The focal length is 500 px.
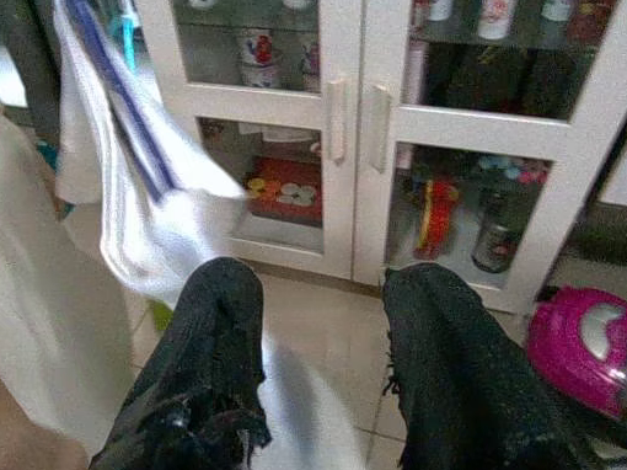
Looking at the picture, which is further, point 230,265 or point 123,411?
point 230,265

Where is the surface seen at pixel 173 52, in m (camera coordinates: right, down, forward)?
(-0.231, -0.301, 0.804)

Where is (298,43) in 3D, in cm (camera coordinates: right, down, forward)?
(-2.9, -33.4, 86.7)

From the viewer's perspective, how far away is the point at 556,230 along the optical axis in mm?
831

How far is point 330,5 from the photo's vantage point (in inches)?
26.89

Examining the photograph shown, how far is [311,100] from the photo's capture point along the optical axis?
0.794m

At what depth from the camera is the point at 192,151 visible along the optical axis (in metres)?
0.266

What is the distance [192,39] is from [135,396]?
85.3cm

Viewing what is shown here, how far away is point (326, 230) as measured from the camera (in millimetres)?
981

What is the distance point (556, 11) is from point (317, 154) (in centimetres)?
42.2

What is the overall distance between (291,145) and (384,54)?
0.285 m

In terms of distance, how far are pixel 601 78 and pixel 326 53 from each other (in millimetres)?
368

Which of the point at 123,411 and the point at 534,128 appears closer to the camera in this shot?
the point at 123,411

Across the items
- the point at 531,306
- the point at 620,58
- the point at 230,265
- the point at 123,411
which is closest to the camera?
the point at 123,411

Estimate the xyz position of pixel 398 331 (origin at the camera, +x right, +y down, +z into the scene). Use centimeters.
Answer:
(1.6, 1.8, 9.2)

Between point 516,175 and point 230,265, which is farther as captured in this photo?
point 516,175

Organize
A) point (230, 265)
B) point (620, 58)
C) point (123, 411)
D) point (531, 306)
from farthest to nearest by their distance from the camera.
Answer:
point (531, 306), point (620, 58), point (230, 265), point (123, 411)

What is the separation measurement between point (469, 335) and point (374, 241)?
2.949 feet

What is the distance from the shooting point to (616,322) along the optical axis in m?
0.809

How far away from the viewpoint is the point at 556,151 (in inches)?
29.23

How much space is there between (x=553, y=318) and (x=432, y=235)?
0.860 feet

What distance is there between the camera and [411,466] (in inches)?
2.93

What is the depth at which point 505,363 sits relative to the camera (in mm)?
67
